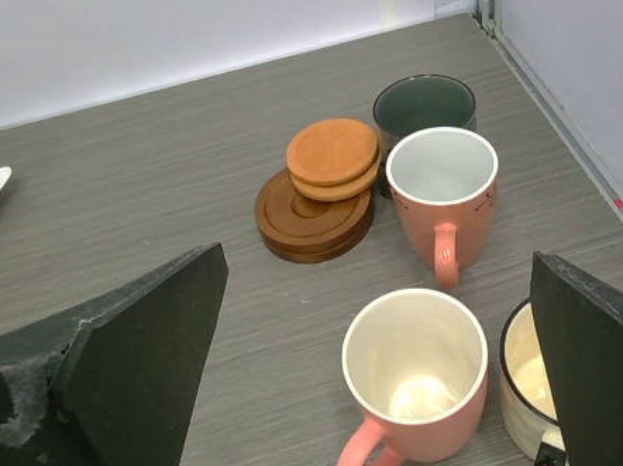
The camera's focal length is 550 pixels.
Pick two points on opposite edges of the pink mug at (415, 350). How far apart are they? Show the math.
Physical size ≈ 10.0 cm
Opposite edges: (409, 460), (419, 288)
Size in the image = √((419 − 409)² + (460 − 288)²) = 172 px
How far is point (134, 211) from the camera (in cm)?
56.4
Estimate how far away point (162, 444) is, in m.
0.11
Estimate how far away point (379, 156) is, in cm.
52.0
